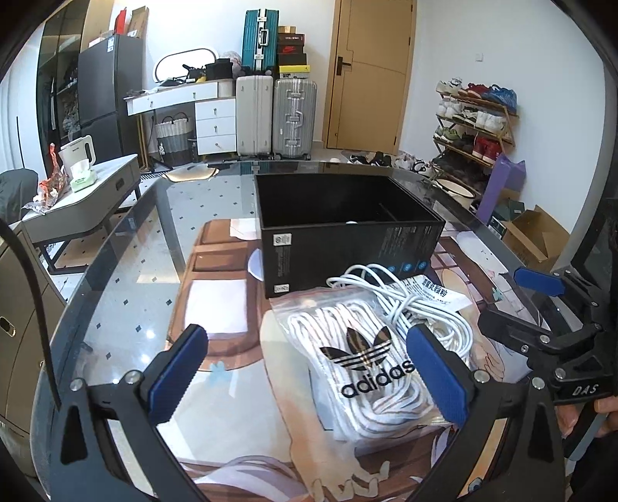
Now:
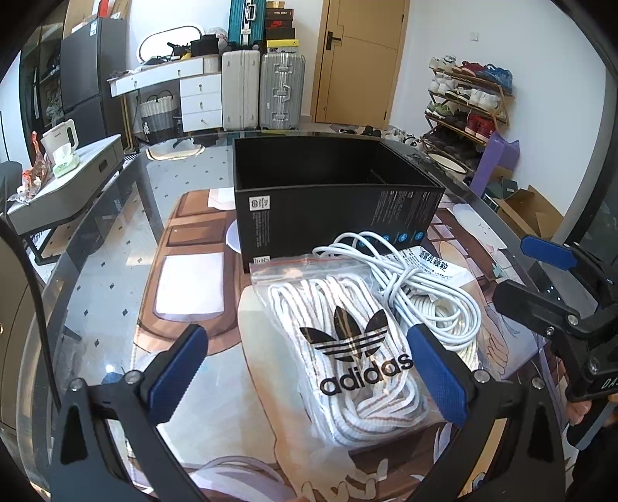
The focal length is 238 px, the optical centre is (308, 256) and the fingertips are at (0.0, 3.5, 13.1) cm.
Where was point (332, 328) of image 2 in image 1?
[345, 346]
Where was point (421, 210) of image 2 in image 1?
[423, 242]
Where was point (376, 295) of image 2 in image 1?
[379, 317]
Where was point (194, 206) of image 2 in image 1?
[217, 235]
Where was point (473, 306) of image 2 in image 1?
[466, 328]
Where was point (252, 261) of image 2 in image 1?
[273, 290]
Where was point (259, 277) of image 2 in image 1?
[280, 309]
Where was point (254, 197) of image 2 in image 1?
[278, 235]
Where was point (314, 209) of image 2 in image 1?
[328, 245]
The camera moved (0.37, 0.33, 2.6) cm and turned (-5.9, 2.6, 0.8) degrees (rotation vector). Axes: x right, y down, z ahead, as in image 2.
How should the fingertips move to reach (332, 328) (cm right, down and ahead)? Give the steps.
Same point in image 1: (345, 346)
Lens distortion: too large to triangulate
Estimated depth: about 11.0 cm
Right of the camera = (x - centre x) * depth / focal length = (332 - 308) * 11.0 / 238 = 1.1 cm
Down from the camera = (y - centre y) * depth / focal length = (328 - 256) * 11.0 / 238 = 3.3 cm
Offset = (right, down, depth) - fingertips = (1.1, 3.3, 11.0) - (0.0, 3.5, 13.1) = (1.1, -0.2, -2.1) cm
Would closing now pinch that exact spot? yes
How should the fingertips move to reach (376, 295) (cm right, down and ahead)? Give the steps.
Same point in image 1: (379, 317)
Lens distortion: small
With the camera's turn undone = (379, 317) rotated by (5.9, -2.6, -0.8) degrees = (367, 290)
Disparity in x = 367 - 376 = -9 px, too small to triangulate
Estimated depth: about 13.2 cm
Right of the camera: about 3.9 cm
Down from the camera: about 2.3 cm
Offset = (right, down, depth) - fingertips = (3.9, 2.3, 13.2) - (0.0, 3.5, 13.1) = (3.9, -1.2, 0.1) cm
Would closing now pinch that exact spot? maybe
